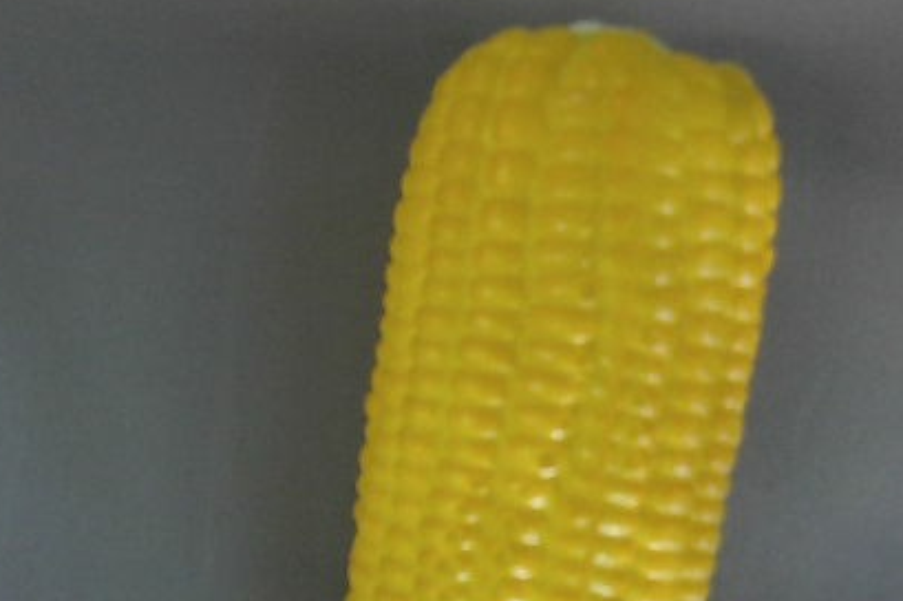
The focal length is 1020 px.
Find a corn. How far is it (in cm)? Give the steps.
Pixel: (588, 213)
Edge pixels: (363, 458), (723, 512)
Size in pixels = √((723 − 363)² + (512 − 458)²) = 364 px
True size ≈ 4.8 cm
Distance = focal length × true size ÷ size in pixels = 1020 × 4.8 ÷ 364 = 13.5 cm
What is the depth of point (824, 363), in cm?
16.6
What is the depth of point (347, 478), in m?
0.169
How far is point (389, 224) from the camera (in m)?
0.167
